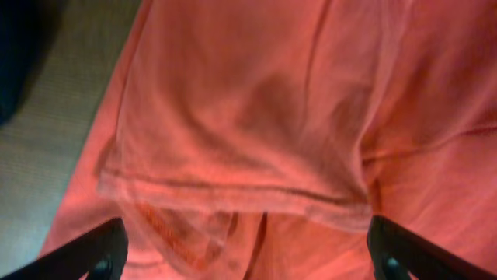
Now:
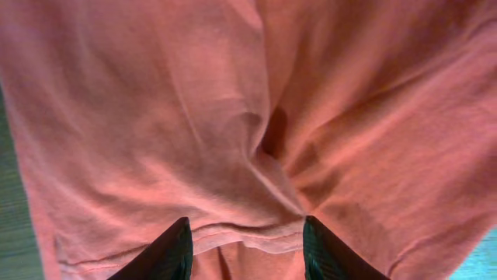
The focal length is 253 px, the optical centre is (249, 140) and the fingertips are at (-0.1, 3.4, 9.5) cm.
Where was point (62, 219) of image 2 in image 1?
[139, 129]
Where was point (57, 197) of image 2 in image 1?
[145, 104]
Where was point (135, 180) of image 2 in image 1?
[231, 117]
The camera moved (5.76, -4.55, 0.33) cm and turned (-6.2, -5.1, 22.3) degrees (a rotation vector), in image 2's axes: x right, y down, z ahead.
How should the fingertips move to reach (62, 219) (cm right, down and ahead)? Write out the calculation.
In image 1: (139, 129)
Lens distortion: small
With the camera's turn undone = (139, 129) rotated by (6.2, 5.1, -22.3) degrees = (163, 140)
Parallax in x = 163 - 62 = 101 px
Pixels from centre = 163 - 249 = -86 px
Depth = (focal length × move right - pixels from centre × move ahead) / parallax = (253 × 5.76 - (-86) × 0.33) / 101 = (1457.28 - (-28.38)) / 101 = 1485.66 / 101 = 14.7 cm
Right of the camera ≈ -11.0 cm
Down from the camera ≈ 4.7 cm
Offset = (right, down, depth) - fingertips = (-11.0, 4.7, 14.7) - (-0.1, 3.4, 9.5) = (-10.9, 1.3, 5.2) cm
Between the fingers? no
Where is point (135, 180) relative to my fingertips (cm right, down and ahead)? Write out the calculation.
In image 1: (231, 117)
Lens distortion: small
With the camera's turn undone = (231, 117) rotated by (6.2, 5.1, -22.3) degrees = (240, 94)
Parallax in x = 240 - 135 = 105 px
Pixels from centre = 240 - 249 = -9 px
Depth = (focal length × move right - pixels from centre × move ahead) / parallax = (253 × 5.76 - (-9) × 0.33) / 105 = (1457.28 - (-2.97)) / 105 = 1460.25 / 105 = 13.9 cm
Right of the camera = (x - centre x) × depth / focal length = (135 - 249) × 13.9 / 253 = -6.3 cm
Down from the camera = (y - centre y) × depth / focal length = (180 - 140) × 13.9 / 253 = 2.2 cm
Offset = (right, down, depth) - fingertips = (-6.3, 2.2, 13.9) - (-0.1, 3.4, 9.5) = (-6.2, -1.2, 4.4) cm
Between the fingers? no
